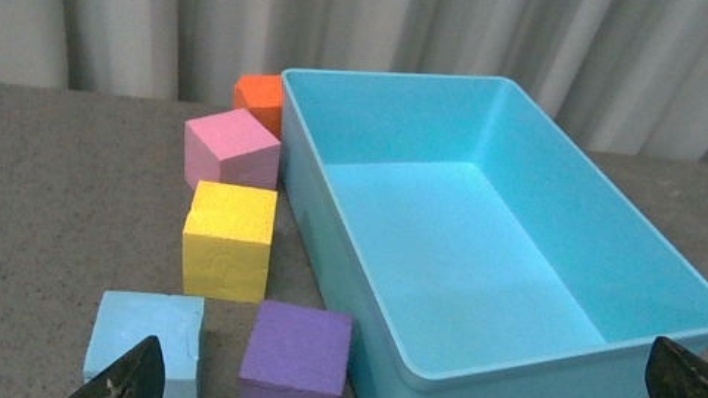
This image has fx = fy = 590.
Question: Robot self-check: advance 14 cm in gripper direction; still short of the blue block at (130, 317)? Write 1 for yes and 0 for no.
Answer: 1

Question: Do we move right or left to line up with the turquoise bin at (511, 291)?
Answer: Right.

Question: For alignment with the blue block at (130, 317), what lateral step should the arm take (centimetres)?
Answer: 13.1 cm to the left.

Question: How much does the wrist need to advance for the fingertips to be even with the turquoise bin (centimetres)?
Answer: 32.3 cm.

